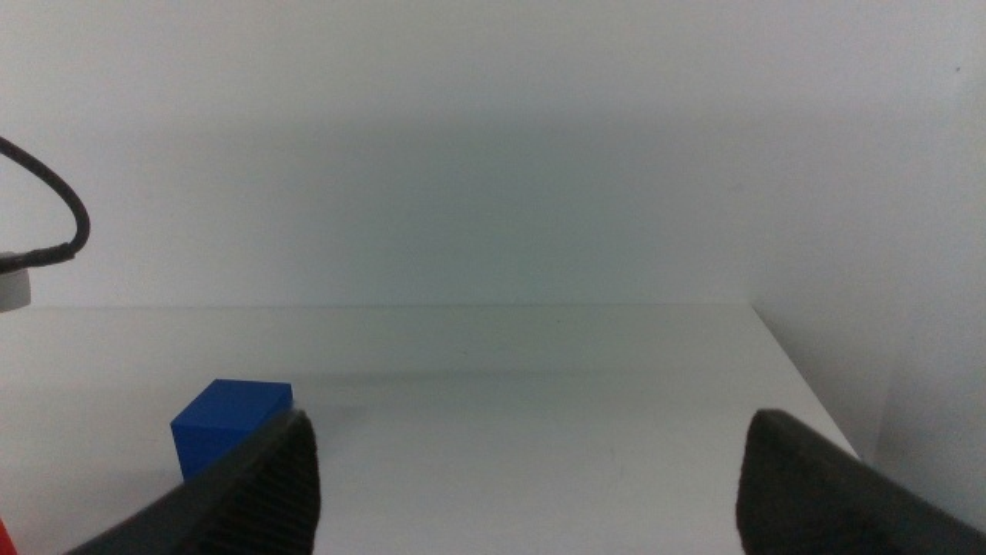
The blue cube sits on which side of the fingers, left or right? Tell me briefly.
The blue cube? left.
How far ahead of the fingertips, along the approach axis, is the blue cube? Tell me briefly.
Something like 23.4 cm.
